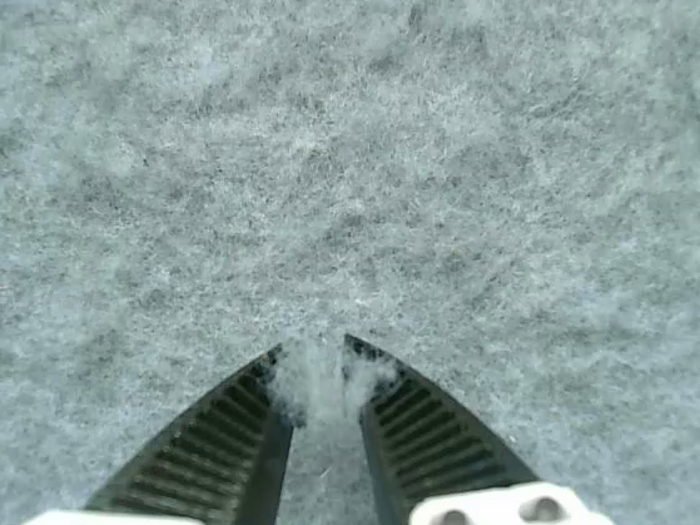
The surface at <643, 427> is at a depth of 13.3 cm.
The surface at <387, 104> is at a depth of 14.5 cm.
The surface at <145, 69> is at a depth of 14.9 cm.
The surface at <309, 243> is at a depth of 14.2 cm.
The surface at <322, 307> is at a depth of 14.0 cm.
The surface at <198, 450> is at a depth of 9.5 cm.
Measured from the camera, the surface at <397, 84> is 14.5 cm away.
